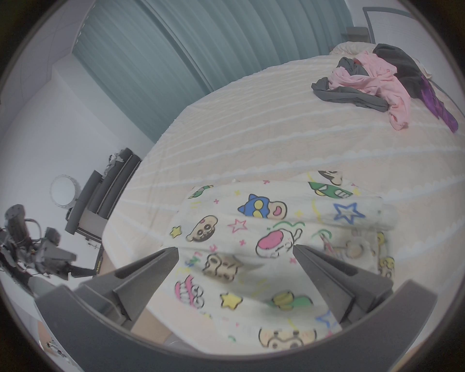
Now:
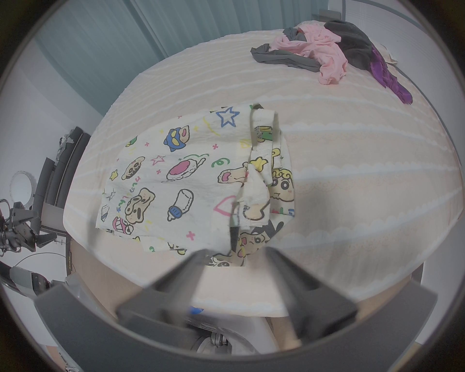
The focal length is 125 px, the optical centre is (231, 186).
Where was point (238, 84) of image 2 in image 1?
[314, 130]
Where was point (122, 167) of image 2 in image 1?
[187, 224]
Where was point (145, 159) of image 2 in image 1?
[219, 223]
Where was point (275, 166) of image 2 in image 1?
[382, 255]
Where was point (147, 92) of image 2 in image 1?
[201, 128]
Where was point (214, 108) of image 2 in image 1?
[296, 162]
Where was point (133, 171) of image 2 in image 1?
[205, 235]
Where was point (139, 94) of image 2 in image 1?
[192, 129]
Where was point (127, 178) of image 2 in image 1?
[196, 241]
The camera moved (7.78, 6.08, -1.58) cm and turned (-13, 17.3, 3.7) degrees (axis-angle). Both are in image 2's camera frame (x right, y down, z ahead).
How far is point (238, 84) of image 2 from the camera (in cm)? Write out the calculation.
Match in image 1: (314, 130)
Lens distortion: too large to triangulate
Estimated depth ~ 23.7 cm
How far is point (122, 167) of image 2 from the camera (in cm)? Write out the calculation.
Match in image 1: (187, 224)
Lens distortion: too large to triangulate
Estimated depth ~ 18.1 cm
